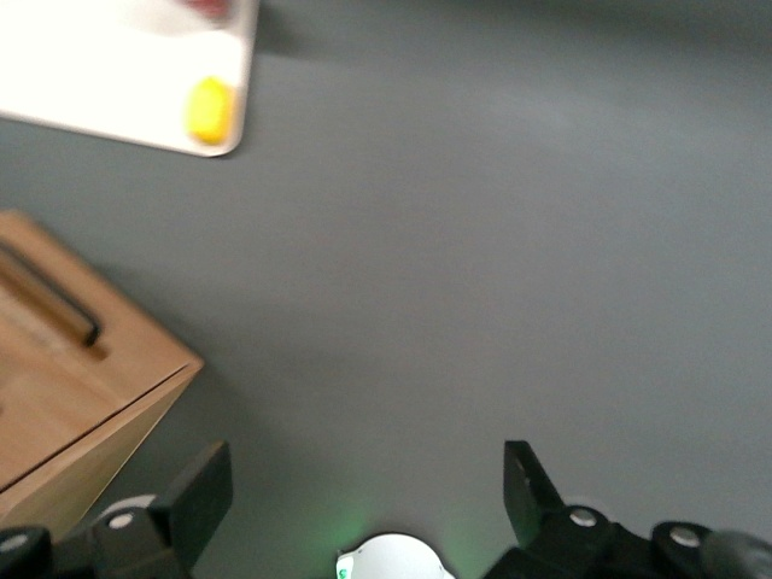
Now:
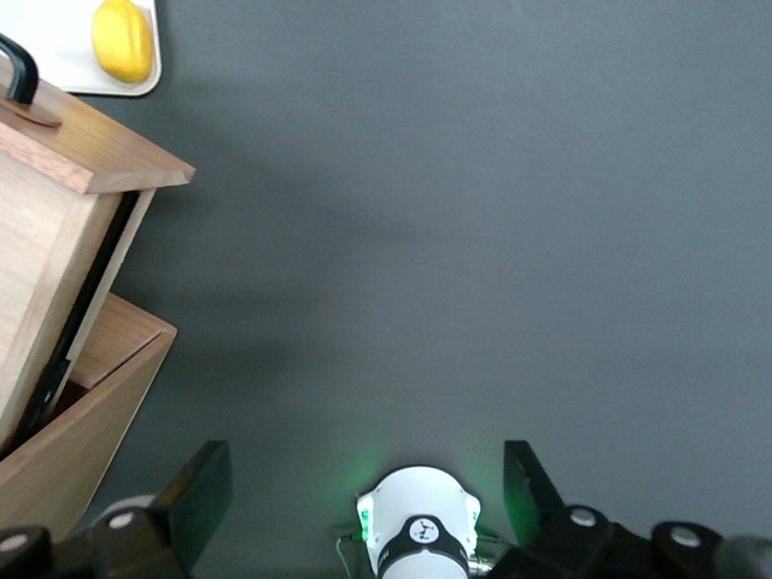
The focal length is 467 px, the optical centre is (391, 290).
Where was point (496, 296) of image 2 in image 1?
[501, 384]
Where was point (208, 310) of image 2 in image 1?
[233, 351]
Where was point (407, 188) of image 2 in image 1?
[434, 273]
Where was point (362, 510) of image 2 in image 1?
[341, 569]
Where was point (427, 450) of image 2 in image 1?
[412, 520]
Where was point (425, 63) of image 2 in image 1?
[468, 168]
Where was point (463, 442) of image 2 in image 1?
[449, 518]
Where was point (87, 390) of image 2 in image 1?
[117, 411]
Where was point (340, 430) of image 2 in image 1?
[333, 485]
